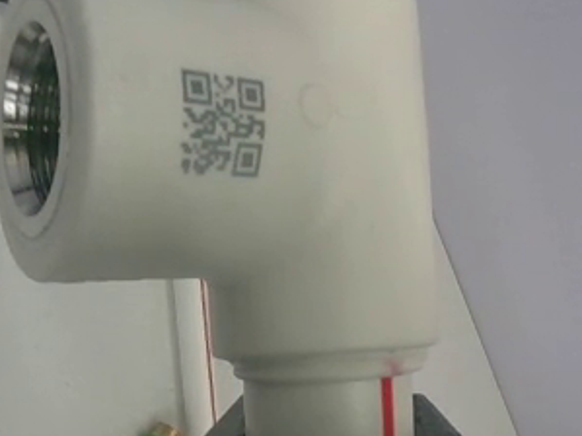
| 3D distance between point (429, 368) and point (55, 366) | 35 cm |
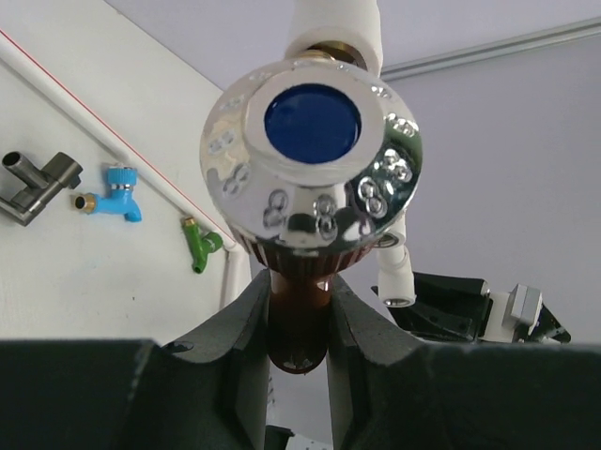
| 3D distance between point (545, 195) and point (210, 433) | 98 cm |
